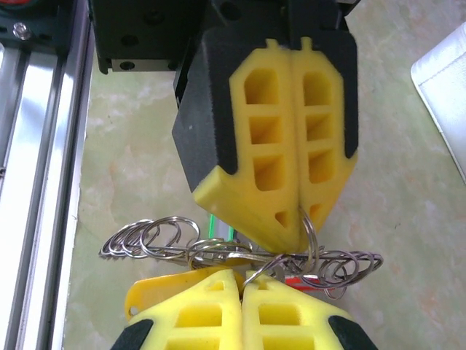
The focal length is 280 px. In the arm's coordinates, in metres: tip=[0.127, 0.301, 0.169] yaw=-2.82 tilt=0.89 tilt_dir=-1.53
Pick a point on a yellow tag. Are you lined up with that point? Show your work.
Yellow tag: at (156, 289)
Going straight down, the gripper lands at: (178, 294)
Offset right in the picture ~ -0.025 m
Offset up in the picture ~ 0.000 m
Picture right, in the arm's axes = (cos(yaw), sin(yaw)) = (cos(-2.82), sin(-2.82)) = (-0.949, -0.316)
Picture up, in the arm's axes = (-sin(yaw), cos(yaw)) = (0.316, -0.949)
Move = offset right * picture right + offset up * picture up = -0.025 * (-0.949, -0.316) + 0.000 * (0.316, -0.949) = (0.024, 0.008) m
Target = tip + move = (0.127, 0.301) + (0.024, 0.008) = (0.151, 0.309) m
Distance to move = sqrt(0.024**2 + 0.008**2) = 0.025 m
Lined up (within 0.02 m)? 0.025 >= 0.02, so no
